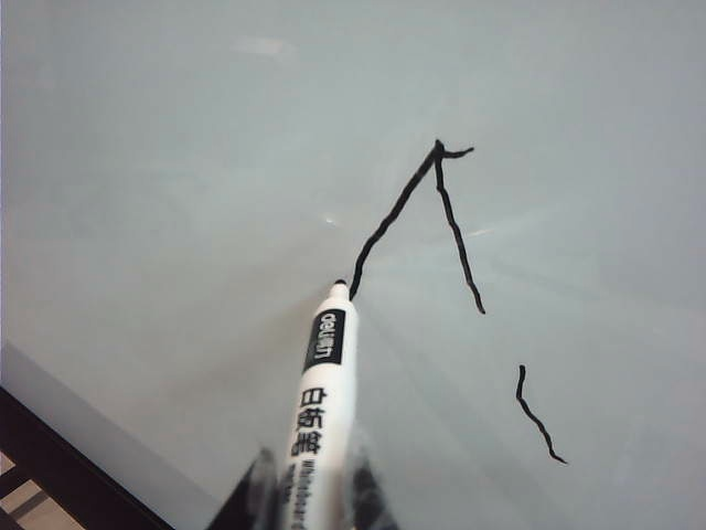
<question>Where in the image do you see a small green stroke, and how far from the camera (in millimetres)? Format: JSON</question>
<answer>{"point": null, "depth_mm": null}</answer>
<question>Give a pixel on the pen, and its distance along the optical axis in millimetres. Format: JSON</question>
<answer>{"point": [322, 388], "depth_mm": 120}</answer>
